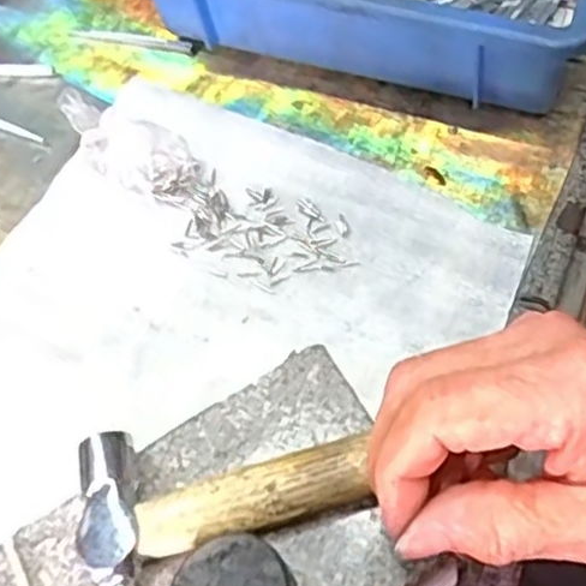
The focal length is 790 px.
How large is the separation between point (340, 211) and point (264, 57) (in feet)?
0.442

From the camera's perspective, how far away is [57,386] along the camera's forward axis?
405 millimetres

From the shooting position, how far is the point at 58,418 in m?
0.398

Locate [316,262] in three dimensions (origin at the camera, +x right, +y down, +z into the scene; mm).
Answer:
(13, -17, 422)

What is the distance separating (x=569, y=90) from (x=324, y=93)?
153mm

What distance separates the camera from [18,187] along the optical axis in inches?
19.00

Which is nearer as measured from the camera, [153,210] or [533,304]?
[533,304]

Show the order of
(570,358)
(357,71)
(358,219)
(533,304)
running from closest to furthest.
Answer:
(570,358)
(533,304)
(358,219)
(357,71)

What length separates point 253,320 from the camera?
1.354 feet

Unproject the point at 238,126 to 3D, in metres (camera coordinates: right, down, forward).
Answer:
(-0.033, -0.100, 0.475)

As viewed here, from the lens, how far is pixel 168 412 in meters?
0.392

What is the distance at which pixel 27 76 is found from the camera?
0.523m

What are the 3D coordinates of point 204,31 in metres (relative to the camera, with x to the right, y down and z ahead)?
(-0.057, -0.166, 0.495)

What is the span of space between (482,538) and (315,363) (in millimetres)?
116

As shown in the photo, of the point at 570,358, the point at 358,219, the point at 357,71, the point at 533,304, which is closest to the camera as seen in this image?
the point at 570,358

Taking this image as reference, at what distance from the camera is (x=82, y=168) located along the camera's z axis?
467mm

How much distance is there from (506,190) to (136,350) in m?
0.209

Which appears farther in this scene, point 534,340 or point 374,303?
point 374,303

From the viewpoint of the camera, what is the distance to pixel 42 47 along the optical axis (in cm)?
54.0

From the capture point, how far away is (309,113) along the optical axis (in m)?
0.473

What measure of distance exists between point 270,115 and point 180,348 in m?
0.154

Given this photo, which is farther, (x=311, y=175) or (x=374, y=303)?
(x=311, y=175)

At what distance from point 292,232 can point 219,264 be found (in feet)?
0.138
